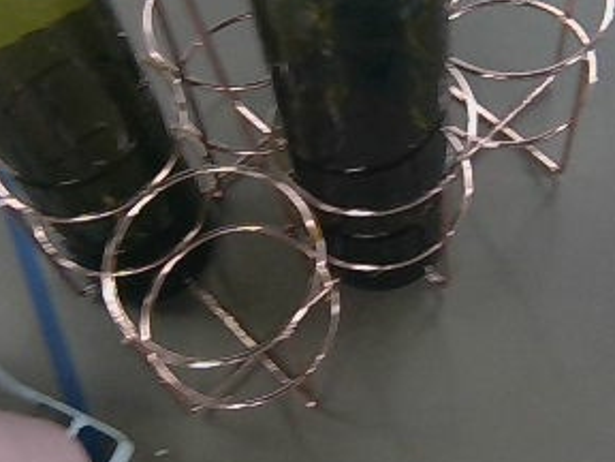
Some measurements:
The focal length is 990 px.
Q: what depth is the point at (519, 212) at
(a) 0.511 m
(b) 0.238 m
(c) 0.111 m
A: (a) 0.511 m
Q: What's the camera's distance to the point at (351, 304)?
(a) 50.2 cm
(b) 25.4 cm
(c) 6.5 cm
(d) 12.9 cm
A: (a) 50.2 cm
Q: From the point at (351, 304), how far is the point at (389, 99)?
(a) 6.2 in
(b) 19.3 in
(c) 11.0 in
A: (a) 6.2 in
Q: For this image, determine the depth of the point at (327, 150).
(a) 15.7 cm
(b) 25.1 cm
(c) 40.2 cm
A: (c) 40.2 cm
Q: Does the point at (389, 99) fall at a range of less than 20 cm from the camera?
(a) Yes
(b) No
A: (b) No
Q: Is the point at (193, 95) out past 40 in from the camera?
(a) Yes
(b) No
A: (b) No
